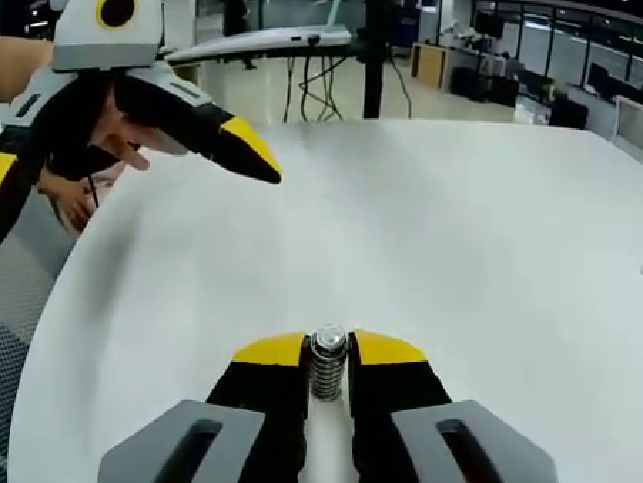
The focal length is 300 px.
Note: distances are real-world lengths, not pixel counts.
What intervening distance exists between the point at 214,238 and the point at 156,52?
154 mm

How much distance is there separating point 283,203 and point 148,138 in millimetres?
138

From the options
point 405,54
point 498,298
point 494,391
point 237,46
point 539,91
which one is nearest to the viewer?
point 494,391

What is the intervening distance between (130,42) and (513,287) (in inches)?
12.64

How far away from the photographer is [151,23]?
128 millimetres

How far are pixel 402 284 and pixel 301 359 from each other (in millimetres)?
134

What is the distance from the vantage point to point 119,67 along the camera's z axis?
0.459 ft

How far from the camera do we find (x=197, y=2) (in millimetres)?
3946

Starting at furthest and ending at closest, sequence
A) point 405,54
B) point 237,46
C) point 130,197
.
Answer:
point 405,54
point 237,46
point 130,197

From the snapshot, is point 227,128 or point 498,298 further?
point 498,298

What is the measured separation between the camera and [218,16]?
162.00 inches

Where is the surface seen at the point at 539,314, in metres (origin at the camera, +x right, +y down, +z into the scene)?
(0.160, 0.060, 0.177)

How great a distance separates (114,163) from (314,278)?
786 millimetres

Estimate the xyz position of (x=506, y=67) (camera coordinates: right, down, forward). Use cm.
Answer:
(323.5, -286.6, 383.3)

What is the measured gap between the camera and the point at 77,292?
18.0 cm

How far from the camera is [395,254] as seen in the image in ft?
0.764

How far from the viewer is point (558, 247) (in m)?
0.234

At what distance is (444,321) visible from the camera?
0.182 metres

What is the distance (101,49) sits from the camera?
118 millimetres

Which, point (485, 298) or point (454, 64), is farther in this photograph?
point (454, 64)

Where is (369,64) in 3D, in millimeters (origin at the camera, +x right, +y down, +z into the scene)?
(97, -343, 514)

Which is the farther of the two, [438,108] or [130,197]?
[438,108]

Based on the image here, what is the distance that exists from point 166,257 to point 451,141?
17.08 inches
